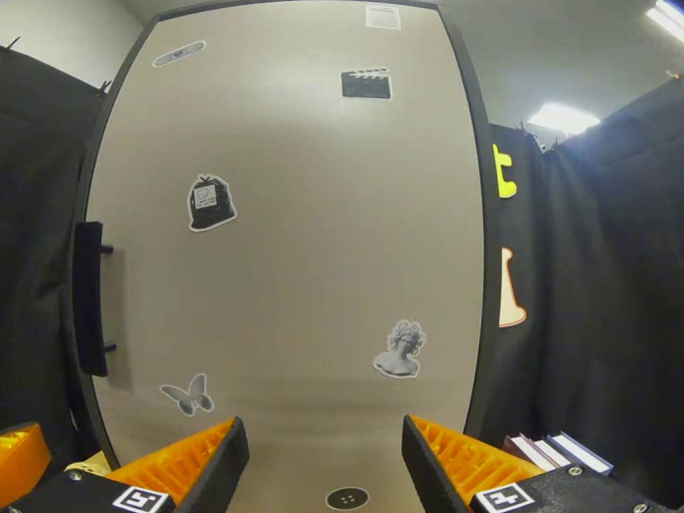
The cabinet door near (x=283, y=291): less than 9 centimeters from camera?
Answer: no
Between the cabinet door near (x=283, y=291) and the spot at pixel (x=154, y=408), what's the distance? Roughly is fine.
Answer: 0.18 meters
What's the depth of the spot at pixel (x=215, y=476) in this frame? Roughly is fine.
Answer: 0.09 meters
